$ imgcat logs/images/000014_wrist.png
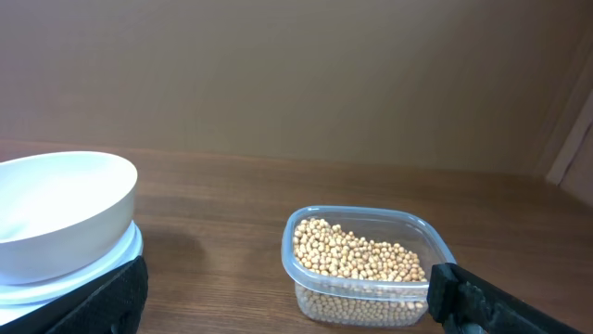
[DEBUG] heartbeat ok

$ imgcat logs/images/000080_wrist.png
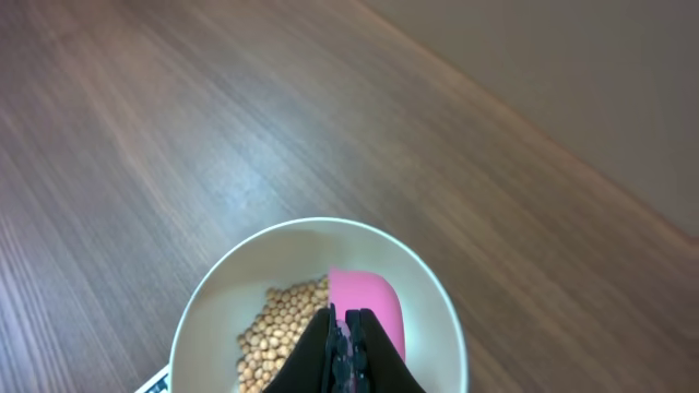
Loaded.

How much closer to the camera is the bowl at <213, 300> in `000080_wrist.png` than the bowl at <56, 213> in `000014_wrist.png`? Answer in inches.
4.5 inches
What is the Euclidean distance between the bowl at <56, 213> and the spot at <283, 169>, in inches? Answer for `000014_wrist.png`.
14.2 inches
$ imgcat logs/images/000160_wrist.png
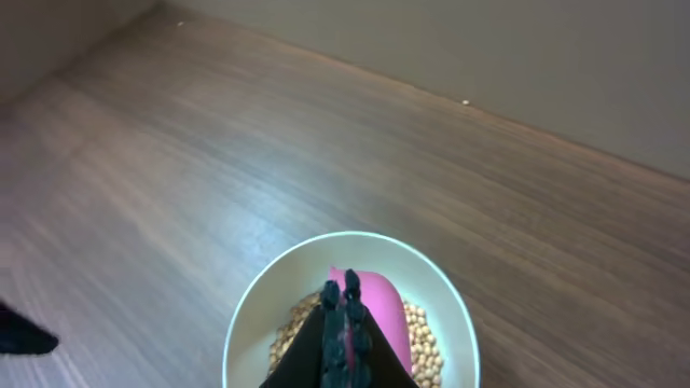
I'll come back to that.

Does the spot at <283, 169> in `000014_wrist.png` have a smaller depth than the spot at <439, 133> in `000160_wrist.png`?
no
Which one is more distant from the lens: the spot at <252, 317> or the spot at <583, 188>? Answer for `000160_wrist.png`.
the spot at <583, 188>
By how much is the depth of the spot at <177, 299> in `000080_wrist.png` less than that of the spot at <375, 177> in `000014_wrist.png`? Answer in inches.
10.7 inches
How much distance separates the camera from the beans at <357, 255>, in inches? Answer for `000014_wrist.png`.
12.3 inches
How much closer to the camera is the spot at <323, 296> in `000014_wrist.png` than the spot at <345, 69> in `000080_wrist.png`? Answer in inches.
7.3 inches
